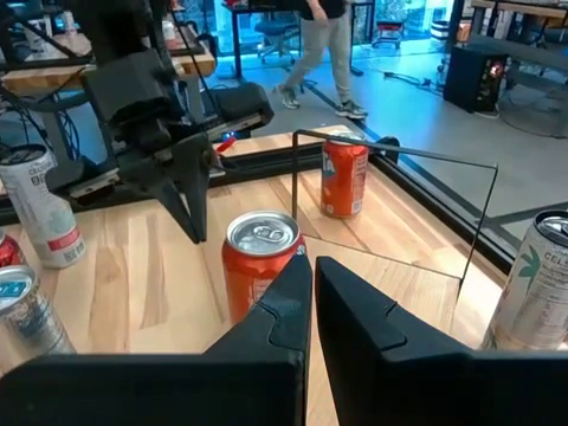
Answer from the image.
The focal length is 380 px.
(1) From the camera, how far is the point at [401, 117] in m?
Solution: approx. 3.37 m
(2) Now find how far the point at [401, 117] is from the point at [424, 240]. [m]
Solution: approx. 3.07 m
(3) which is nearer, the point at [549, 86] or the point at [376, 79]
Solution: the point at [549, 86]
(4) Looking at this photo, what's the depth of the point at [469, 174] in m?
Solution: approx. 2.49 m
(5) Not the pixel distance, the real one: how far is the point at [554, 81] from the point at [376, 79] in m?
Solution: approx. 1.77 m
(6) Please report the distance between the lens and the point at [556, 215]. [m]
Solution: approx. 0.32 m
